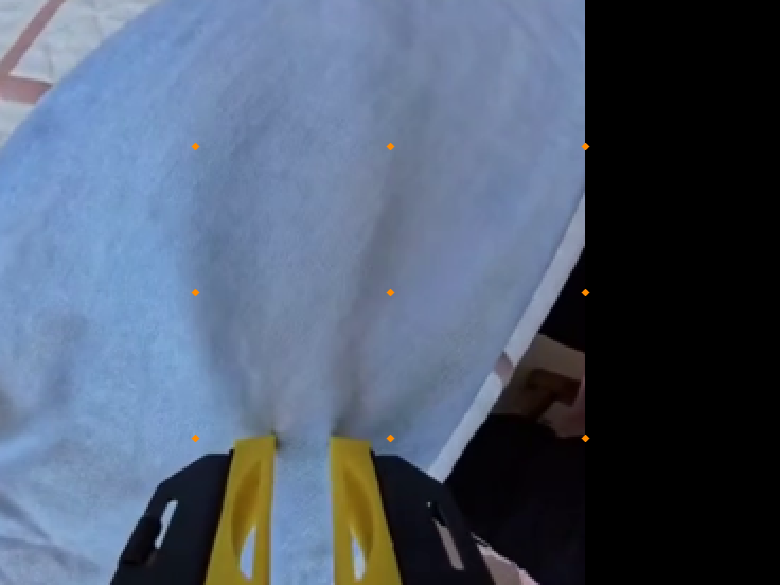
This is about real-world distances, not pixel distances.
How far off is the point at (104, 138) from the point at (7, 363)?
10.4 cm
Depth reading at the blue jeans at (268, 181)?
17.6 cm
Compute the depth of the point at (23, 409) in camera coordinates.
15.2 cm
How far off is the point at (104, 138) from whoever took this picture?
15.7 cm
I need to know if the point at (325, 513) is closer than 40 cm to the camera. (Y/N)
Y
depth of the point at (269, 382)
17.9 cm
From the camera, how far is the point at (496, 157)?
20.4 cm
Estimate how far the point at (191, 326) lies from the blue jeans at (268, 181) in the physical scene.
7.0 cm
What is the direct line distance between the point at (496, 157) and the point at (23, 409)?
26.4 cm
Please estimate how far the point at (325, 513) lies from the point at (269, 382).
7.6 cm
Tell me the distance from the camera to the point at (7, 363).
15.1 cm
